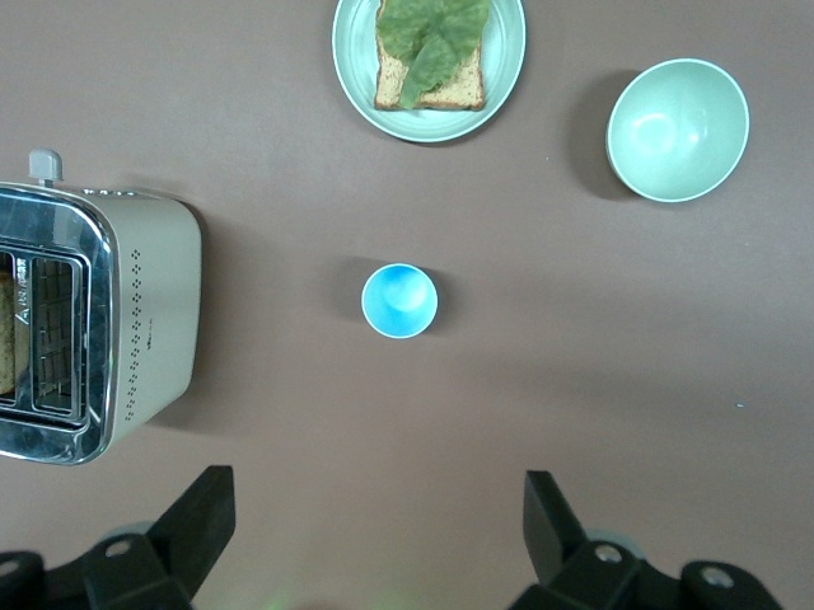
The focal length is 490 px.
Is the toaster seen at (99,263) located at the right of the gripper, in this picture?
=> No.
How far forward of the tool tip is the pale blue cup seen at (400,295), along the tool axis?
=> About 41.8 centimeters.
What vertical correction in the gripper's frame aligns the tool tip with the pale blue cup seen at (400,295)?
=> The gripper should go 4.3 centimeters up.
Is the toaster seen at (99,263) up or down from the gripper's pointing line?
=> It's up.
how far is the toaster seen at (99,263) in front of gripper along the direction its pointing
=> The toaster seen at (99,263) is 25.1 centimeters ahead.
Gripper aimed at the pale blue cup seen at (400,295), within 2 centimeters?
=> No.
